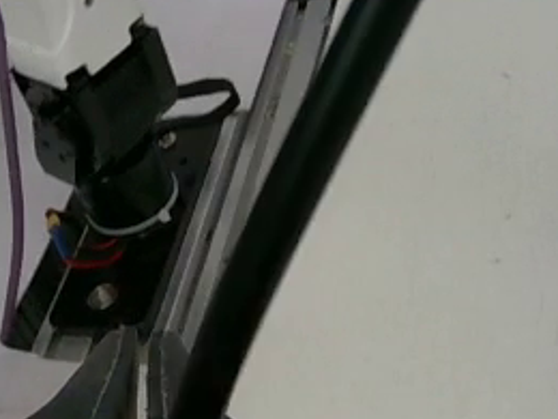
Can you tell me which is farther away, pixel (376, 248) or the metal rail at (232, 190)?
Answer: The metal rail at (232, 190)
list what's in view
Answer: black and white device, metal rails, black bar, wires, purple cable, gripper tips, pale surface
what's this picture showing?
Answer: A black and white device on a dark plate with metal rails, with a thick black bar crossing in front of a pale surface.
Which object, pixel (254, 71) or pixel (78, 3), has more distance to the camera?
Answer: Pixel (254, 71)
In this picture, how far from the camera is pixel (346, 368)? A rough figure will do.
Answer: Roughly 45 cm
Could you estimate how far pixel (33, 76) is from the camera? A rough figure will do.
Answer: Roughly 45 cm
